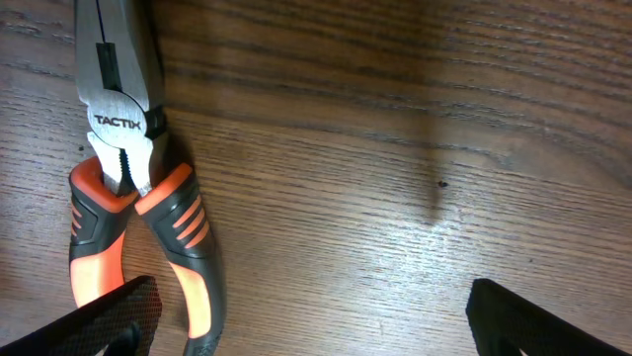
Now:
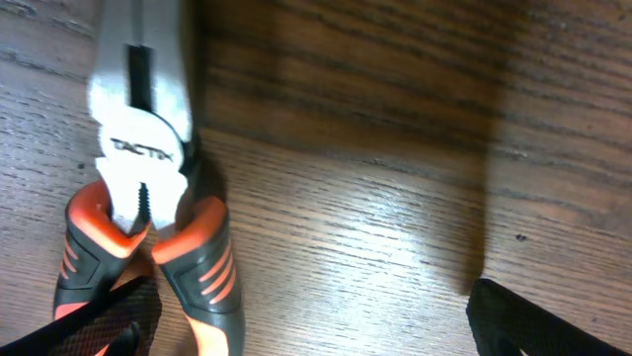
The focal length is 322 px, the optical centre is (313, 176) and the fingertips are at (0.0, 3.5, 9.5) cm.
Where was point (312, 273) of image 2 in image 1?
[272, 230]
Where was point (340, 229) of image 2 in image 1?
[288, 187]
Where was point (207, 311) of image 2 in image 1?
[185, 256]
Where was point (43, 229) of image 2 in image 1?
[57, 205]
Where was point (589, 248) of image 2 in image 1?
[504, 190]
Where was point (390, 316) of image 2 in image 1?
[348, 269]
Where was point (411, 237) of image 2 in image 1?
[351, 191]
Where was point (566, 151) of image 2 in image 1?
[459, 103]
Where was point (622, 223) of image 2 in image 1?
[526, 164]
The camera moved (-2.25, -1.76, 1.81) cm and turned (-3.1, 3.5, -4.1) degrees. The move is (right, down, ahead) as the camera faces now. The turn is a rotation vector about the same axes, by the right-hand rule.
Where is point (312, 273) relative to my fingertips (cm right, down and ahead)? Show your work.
Match in image 1: (272, 230)
Lens distortion: small
With the camera's turn undone = (272, 230) rotated by (3.1, -3.5, 4.1) degrees = (249, 209)
Shift in y = 209 − 273 = -64 px
Pixels from centre = 209 − 176 = 33 px
Depth = (focal length × move down − pixels from centre × move ahead) ÷ shift = (322 × (-1.76) − 33 × 1.81) ÷ (-64) = (-566.72 − 59.73) ÷ (-64) = -626.45 ÷ (-64) = 9.8 cm
Right of the camera = (x − centre x) × depth ÷ focal length = (312 − 313) × 9.8 ÷ 322 = 0.0 cm
Down from the camera = (y − centre y) × depth ÷ focal length = (273 − 176) × 9.8 ÷ 322 = 3.0 cm
Offset = (right, down, depth) − fingertips = (0.0, 3.0, 9.8) − (0.0, 3.5, 9.5) = (0.0, -0.5, 0.3) cm
Is that point where the fingertips would close? maybe
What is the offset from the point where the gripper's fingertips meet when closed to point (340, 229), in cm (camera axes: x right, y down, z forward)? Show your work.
Match in image 1: (288, 187)
Lens distortion: small
With the camera's turn undone = (288, 187) rotated by (3.1, -3.5, 4.1) degrees = (268, 167)
Shift in x = 268 − 340 = -72 px
Pixels from centre = 268 − 313 = -45 px
Depth = (focal length × move right − pixels from centre × move ahead) ÷ shift = (322 × (-2.25) − (-45) × 1.81) ÷ (-72) = (-724.5 − (-81.45)) ÷ (-72) = -643.05 ÷ (-72) = 8.9 cm
Right of the camera = (x − centre x) × depth ÷ focal length = (340 − 313) × 8.9 ÷ 322 = 0.7 cm
Down from the camera = (y − centre y) × depth ÷ focal length = (229 − 176) × 8.9 ÷ 322 = 1.5 cm
Offset = (right, down, depth) − fingertips = (0.7, 1.5, 8.9) − (0.0, 3.5, 9.5) = (0.7, -2.0, -0.6) cm
Is that point where the fingertips would close? no
